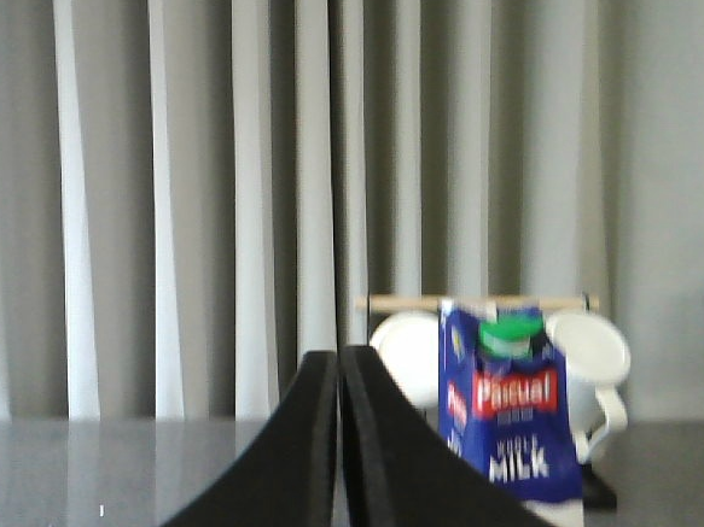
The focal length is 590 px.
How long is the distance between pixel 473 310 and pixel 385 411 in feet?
0.956

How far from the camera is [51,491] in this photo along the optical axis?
57.4 cm

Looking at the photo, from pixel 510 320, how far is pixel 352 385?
266mm

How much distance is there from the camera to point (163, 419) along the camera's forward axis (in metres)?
0.793

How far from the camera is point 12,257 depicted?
796 mm

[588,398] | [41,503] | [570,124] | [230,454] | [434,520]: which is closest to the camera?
[434,520]

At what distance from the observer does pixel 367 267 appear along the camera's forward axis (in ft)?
2.613

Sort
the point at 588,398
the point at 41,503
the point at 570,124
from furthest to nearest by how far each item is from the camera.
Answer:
the point at 570,124, the point at 41,503, the point at 588,398

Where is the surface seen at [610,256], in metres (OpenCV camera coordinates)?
(0.356, -0.010, 0.822)

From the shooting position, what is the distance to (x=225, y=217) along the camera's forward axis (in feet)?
2.669

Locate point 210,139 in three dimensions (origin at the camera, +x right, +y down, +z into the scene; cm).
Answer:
(-19.0, -16.8, 79.3)

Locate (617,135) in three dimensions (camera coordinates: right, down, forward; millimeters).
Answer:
(358, -173, 798)

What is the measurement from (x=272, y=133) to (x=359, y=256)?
202 millimetres

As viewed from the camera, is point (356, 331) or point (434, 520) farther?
point (356, 331)

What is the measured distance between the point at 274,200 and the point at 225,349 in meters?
0.216

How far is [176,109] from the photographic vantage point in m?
0.764

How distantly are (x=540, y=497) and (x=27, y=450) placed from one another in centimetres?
59.7

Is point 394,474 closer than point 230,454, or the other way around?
point 394,474

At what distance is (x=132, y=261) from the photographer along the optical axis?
810 millimetres

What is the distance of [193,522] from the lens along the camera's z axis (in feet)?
0.208

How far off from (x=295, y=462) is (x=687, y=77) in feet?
2.853

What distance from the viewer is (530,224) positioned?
801mm

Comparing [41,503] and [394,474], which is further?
[41,503]
